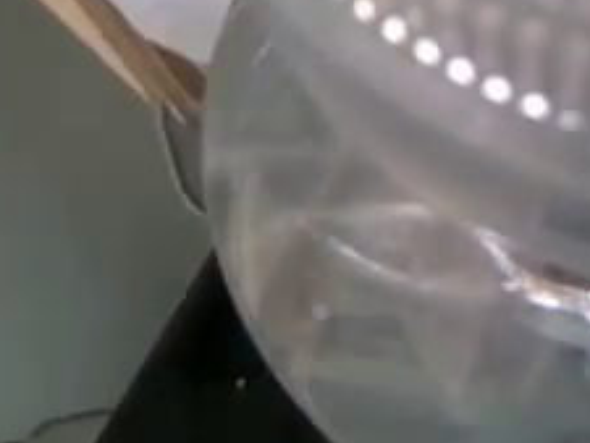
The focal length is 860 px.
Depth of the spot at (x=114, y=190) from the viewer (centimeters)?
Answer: 136.1 cm
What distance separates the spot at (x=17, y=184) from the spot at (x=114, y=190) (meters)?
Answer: 0.155 m
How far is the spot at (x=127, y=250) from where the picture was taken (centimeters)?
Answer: 132.6 cm
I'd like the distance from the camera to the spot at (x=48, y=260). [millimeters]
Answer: 1353 mm
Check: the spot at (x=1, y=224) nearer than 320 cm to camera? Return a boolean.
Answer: true
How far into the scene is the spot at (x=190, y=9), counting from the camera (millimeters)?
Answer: 535 mm
